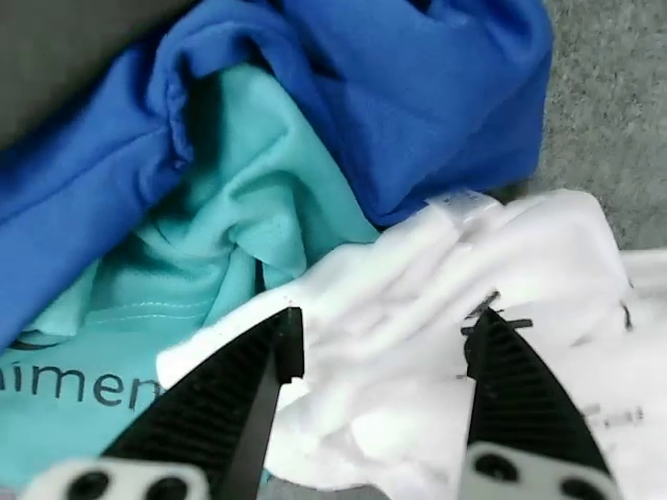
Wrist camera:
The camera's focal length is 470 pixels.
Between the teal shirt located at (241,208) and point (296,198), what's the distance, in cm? Just about 1.8 cm.
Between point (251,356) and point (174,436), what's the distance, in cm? Just about 2.7 cm.
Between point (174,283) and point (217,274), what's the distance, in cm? Just about 1.3 cm.
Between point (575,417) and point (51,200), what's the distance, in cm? Just about 12.0 cm.
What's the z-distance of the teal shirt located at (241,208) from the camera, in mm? Roughly 111 mm from the viewpoint.
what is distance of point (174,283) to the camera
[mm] Around 137 mm.
